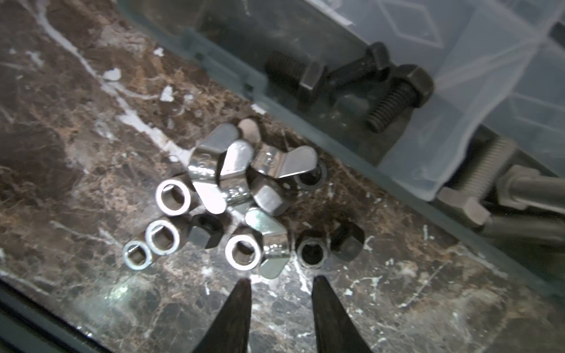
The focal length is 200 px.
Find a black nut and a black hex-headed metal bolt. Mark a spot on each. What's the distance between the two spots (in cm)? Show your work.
Black nut: pixel (207, 228), depth: about 12.6 cm
Black hex-headed metal bolt: pixel (410, 88), depth: about 10.7 cm
Gap across the image: about 13.8 cm
Depth gap = 12.6 - 10.7 = 1.9 cm
Total distance = sqrt(gap across the image^2 + depth gap^2) = sqrt(13.8^2 + 1.9^2) = 13.9 cm
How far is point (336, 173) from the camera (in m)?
0.135
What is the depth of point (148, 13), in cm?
12.8
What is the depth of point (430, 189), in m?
0.076
